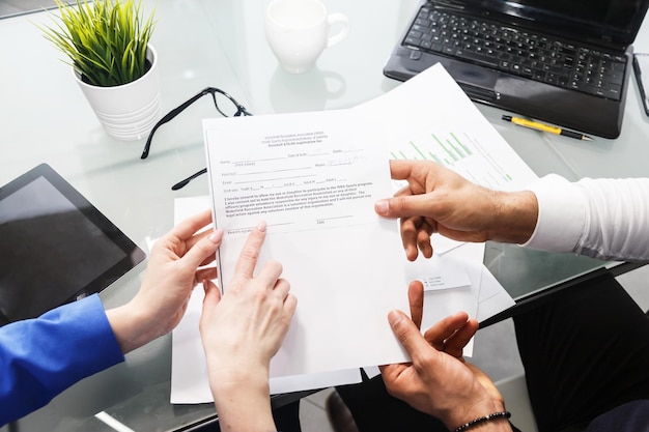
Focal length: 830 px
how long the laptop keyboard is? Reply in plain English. 30.9 centimetres end to end.
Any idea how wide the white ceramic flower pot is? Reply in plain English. I'd estimate 12.4 centimetres.
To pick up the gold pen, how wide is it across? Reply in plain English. It measures about 0.9 centimetres.
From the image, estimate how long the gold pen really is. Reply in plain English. close to 12.7 centimetres
